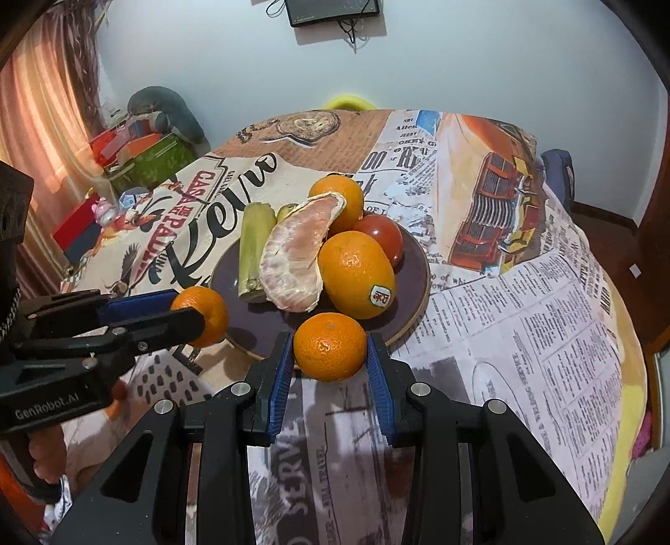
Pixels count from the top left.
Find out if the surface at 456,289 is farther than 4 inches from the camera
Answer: Yes.
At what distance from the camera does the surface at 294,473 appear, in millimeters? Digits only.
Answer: 126
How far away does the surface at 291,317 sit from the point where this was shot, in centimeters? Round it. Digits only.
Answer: 21
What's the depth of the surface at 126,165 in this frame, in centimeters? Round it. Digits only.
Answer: 101
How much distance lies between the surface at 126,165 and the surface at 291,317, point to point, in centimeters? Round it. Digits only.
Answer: 151
